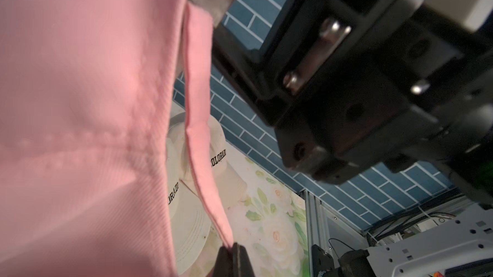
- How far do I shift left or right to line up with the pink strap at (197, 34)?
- Left by 1.0 cm.
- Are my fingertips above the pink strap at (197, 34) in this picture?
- No.
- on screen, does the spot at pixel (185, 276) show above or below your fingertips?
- Below.
